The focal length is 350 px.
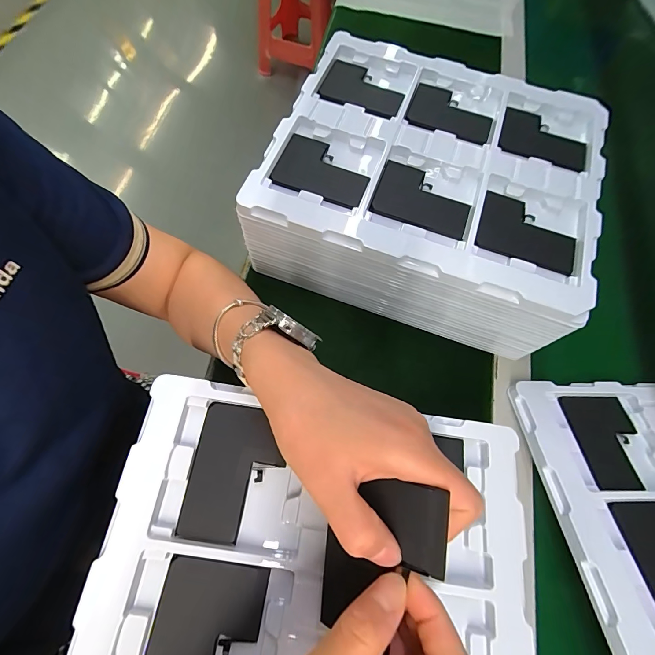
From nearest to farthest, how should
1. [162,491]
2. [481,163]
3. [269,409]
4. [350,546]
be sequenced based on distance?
[350,546] < [269,409] < [162,491] < [481,163]

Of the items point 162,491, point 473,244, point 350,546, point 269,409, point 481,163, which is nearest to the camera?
point 350,546

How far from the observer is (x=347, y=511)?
162 mm

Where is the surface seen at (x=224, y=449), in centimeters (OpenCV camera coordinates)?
(-7.6, 9.0, 25.5)

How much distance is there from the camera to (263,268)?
0.40 meters

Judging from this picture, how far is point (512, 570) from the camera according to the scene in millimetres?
230

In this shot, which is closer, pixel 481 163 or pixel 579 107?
pixel 481 163

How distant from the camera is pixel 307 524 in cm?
23.5

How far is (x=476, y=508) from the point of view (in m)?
0.17

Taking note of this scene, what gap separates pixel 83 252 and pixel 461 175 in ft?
1.10

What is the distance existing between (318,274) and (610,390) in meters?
0.33

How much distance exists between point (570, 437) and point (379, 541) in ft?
0.90

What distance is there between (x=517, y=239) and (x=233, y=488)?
1.047 feet

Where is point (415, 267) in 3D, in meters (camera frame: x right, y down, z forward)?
(0.076, -0.052, 0.299)

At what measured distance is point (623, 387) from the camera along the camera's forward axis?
0.36m

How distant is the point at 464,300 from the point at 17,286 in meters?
0.33

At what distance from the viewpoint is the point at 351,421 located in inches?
6.98

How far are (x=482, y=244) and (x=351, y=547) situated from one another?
0.27m

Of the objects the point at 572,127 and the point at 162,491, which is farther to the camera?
the point at 572,127

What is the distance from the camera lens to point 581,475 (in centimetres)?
30.9

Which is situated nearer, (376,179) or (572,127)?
(376,179)

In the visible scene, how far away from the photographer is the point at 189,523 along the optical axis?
0.24 m

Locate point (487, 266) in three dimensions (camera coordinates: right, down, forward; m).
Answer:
(0.137, -0.052, 0.297)
